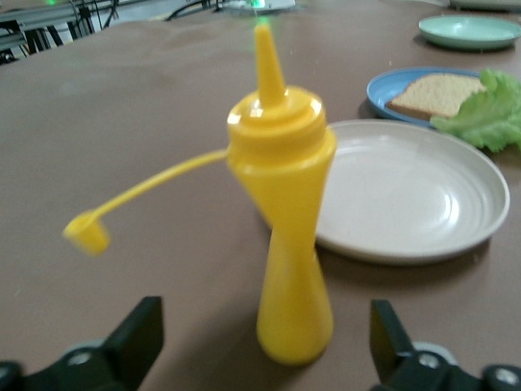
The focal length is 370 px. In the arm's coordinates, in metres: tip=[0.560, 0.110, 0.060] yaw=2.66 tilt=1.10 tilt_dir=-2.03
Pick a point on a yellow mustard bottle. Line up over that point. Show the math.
Yellow mustard bottle: at (283, 229)
Where the gripper would land: (279, 384)
Error right in the picture ≈ 0.007 m
Error up in the picture ≈ 0.014 m
Picture right, in the arm's axes = (cos(yaw), sin(yaw)) = (cos(2.66), sin(2.66)) = (-0.886, 0.463)
Picture up, in the arm's axes = (-sin(yaw), cos(yaw)) = (-0.463, -0.886)
Move = error right * picture right + error up * picture up = 0.007 * (-0.886, 0.463) + 0.014 * (-0.463, -0.886) = (-0.013, -0.009) m
Goal = tip + move = (0.560, 0.110) + (-0.013, -0.009) = (0.547, 0.101) m
Length of the move = sqrt((-0.013)^2 + (-0.009)^2) = 0.016 m
Lined up before the move (within 0.02 m)? 0.016 < 0.02, so yes
